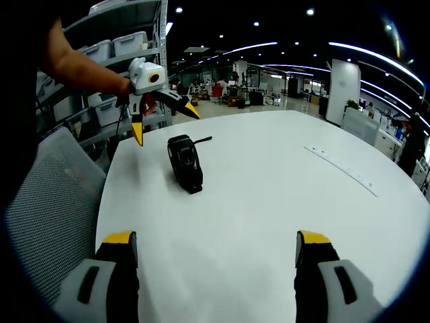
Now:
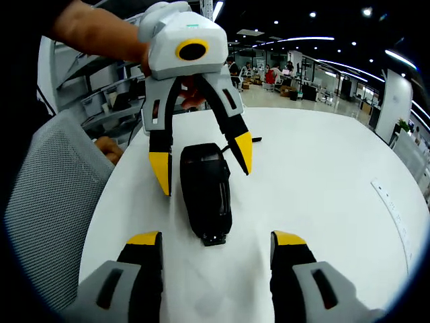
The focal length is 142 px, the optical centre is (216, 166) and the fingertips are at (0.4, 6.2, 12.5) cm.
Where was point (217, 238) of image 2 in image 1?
[196, 187]
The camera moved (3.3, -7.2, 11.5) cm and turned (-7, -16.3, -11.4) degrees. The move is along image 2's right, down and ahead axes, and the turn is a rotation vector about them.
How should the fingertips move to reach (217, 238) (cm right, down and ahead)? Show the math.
Same point in image 1: (196, 187)
Lens distortion: too large to triangulate
Depth by eye ~ 13.3 cm
Right of the camera ~ 0.0 cm
Down from the camera ~ 7.4 cm
Offset = (right, down, depth) - fingertips = (0.0, 7.4, 13.3) - (0.4, 6.2, 12.5) = (-0.4, 1.2, 0.8) cm
Would closing now pinch that exact spot? maybe
